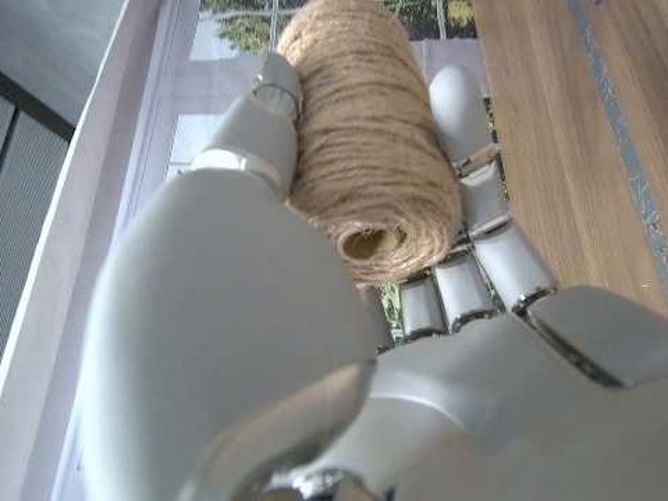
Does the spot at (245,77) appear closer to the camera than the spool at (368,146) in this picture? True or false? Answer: false
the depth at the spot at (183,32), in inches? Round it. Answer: Approximately 32 inches.
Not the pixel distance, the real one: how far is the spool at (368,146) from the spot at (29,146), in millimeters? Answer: roughly 1719 millimeters
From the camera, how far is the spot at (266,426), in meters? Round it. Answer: Maybe 0.04 meters.
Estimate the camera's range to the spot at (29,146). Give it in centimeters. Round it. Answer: Roughly 132 centimeters from the viewpoint.
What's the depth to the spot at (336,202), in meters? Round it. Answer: Around 0.09 meters.
